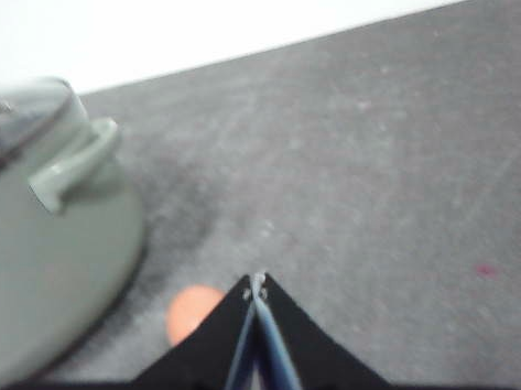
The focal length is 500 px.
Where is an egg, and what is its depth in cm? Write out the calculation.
Pixel: (194, 312)
Edges: (166, 331), (210, 286)
Apparent size = √((210 - 166)² + (331 - 286)²) = 63 px
True size ≈ 3.6 cm
Depth = focal length · true size / apparent size = 500 · 3.6 / 63 = 28.6 cm
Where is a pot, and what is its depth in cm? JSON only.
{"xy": [7, 238], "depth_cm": 28.3}
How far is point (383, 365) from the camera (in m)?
0.256
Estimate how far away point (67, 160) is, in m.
0.311
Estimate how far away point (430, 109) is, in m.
0.463
